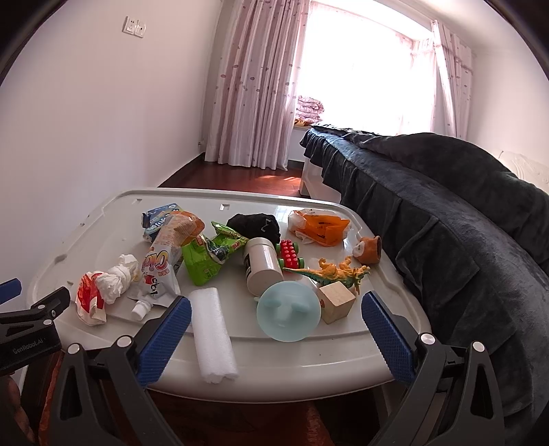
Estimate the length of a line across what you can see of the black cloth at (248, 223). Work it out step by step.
Actual size ≈ 9.1 cm
Edges: (230, 218), (280, 233)
Size in the image = √((280 − 230)² + (233 − 218)²) = 52 px
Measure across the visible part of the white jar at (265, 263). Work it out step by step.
Actual size ≈ 4.2 cm
Edges: (246, 270), (277, 260)
Size in the image = √((277 − 246)² + (270 − 260)²) = 33 px
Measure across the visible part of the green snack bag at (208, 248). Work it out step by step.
Actual size ≈ 4.8 cm
Edges: (198, 236), (222, 264)
Size in the image = √((222 − 198)² + (264 − 236)²) = 37 px
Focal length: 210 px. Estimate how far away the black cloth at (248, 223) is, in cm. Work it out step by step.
Distance = focal length × actual size / size in the image = 210 × 9.1 / 52 = 36.8 cm
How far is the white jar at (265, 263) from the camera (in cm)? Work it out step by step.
Distance = focal length × actual size / size in the image = 210 × 4.2 / 33 = 26.7 cm
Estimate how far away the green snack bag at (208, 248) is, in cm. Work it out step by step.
Distance = focal length × actual size / size in the image = 210 × 4.8 / 37 = 27.2 cm
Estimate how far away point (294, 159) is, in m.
2.051
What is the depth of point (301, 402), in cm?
19.2
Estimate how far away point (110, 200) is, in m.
0.403
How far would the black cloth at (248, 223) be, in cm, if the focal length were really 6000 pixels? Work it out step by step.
Distance = focal length × actual size / size in the image = 6000 × 9.1 / 52 = 1050.0 cm
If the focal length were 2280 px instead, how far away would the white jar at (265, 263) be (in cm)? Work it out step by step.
Distance = focal length × actual size / size in the image = 2280 × 4.2 / 33 = 290.2 cm
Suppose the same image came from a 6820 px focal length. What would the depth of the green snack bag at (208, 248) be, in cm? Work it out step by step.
Distance = focal length × actual size / size in the image = 6820 × 4.8 / 37 = 884.8 cm
